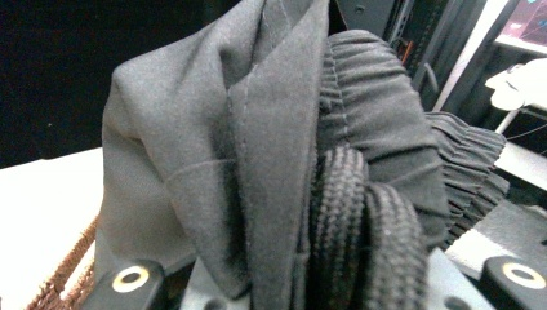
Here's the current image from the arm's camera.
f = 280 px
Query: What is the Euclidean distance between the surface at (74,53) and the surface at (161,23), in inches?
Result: 9.8
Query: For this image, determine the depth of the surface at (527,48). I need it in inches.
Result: 53.7
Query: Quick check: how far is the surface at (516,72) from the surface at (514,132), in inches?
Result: 26.4
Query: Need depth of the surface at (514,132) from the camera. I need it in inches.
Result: 63.6
